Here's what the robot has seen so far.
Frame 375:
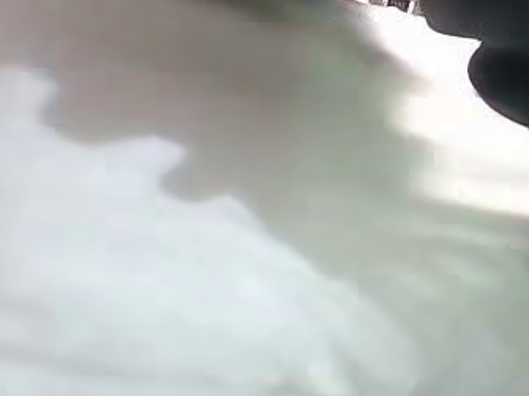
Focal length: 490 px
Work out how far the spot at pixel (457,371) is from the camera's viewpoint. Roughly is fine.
9 centimetres

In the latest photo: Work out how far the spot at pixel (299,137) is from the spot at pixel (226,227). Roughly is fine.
2 centimetres

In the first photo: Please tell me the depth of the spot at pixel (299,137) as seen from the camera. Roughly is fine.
8 centimetres

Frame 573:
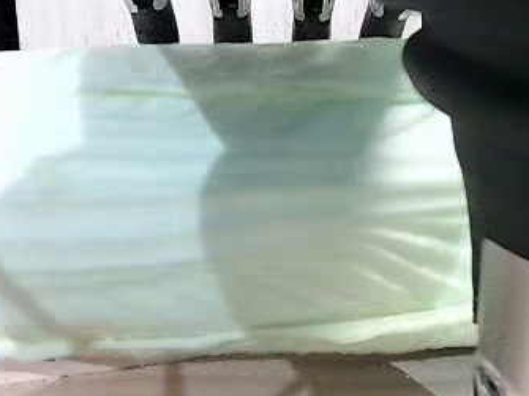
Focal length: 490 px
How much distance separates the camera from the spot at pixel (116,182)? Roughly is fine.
9 centimetres

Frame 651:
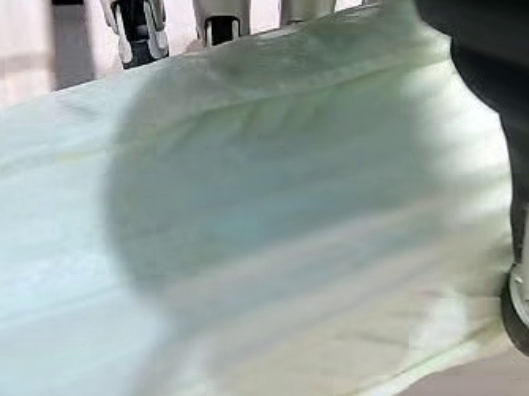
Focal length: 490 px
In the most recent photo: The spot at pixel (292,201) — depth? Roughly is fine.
9 centimetres

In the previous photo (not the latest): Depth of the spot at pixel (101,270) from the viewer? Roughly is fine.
9 centimetres

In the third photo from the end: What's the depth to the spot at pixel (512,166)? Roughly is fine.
9 centimetres

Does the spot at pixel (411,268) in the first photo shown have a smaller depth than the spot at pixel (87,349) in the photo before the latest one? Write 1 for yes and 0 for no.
1

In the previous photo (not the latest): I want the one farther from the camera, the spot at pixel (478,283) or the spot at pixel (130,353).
The spot at pixel (130,353)

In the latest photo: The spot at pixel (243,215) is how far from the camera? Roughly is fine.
10 centimetres

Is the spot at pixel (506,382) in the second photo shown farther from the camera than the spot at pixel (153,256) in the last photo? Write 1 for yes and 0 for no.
0

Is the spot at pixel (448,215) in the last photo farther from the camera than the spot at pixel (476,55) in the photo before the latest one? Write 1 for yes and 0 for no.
1

